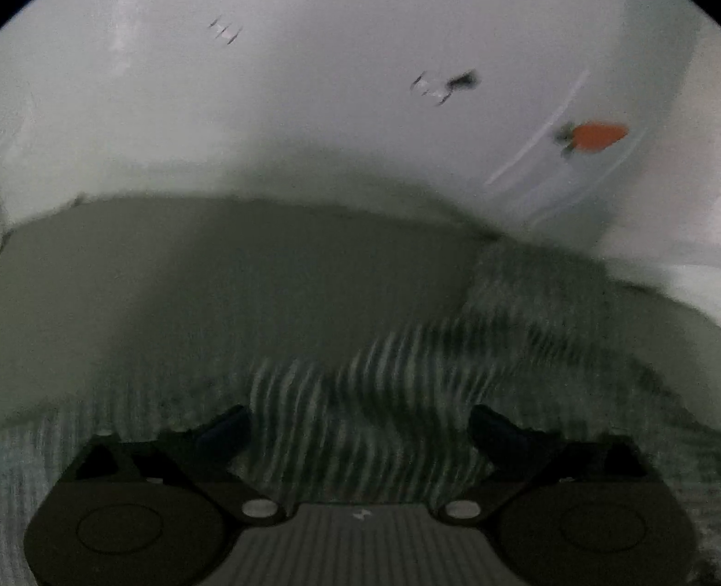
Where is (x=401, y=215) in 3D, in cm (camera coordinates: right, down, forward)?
(4.2, -8.0, 34.9)

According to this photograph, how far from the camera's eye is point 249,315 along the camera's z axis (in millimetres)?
246

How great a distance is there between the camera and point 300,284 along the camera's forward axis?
0.270m

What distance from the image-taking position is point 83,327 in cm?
22.4

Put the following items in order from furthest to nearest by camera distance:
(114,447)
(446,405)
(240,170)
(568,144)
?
(240,170) > (568,144) > (446,405) > (114,447)

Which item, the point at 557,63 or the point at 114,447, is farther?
the point at 557,63

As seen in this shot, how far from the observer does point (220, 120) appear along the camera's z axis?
0.970 ft

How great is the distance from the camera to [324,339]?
0.230 meters

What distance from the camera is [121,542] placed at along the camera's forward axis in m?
0.038

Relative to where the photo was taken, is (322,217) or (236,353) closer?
(236,353)

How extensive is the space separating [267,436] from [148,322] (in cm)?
14.3

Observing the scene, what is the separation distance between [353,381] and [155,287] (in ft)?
0.620

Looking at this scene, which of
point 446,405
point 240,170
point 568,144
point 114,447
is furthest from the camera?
point 240,170

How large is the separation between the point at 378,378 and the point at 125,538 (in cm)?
18.0

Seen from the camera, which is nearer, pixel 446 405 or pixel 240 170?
pixel 446 405

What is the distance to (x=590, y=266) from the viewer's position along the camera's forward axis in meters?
0.259

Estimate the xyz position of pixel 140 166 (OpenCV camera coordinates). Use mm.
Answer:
(-263, -159, 335)

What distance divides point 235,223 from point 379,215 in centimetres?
14.5

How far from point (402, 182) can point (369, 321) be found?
15.8 cm

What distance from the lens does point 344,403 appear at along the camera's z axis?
197 millimetres

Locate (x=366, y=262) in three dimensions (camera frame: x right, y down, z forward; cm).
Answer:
(0.5, -2.6, 29.2)

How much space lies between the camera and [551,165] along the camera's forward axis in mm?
277

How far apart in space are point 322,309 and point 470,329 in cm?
10.8
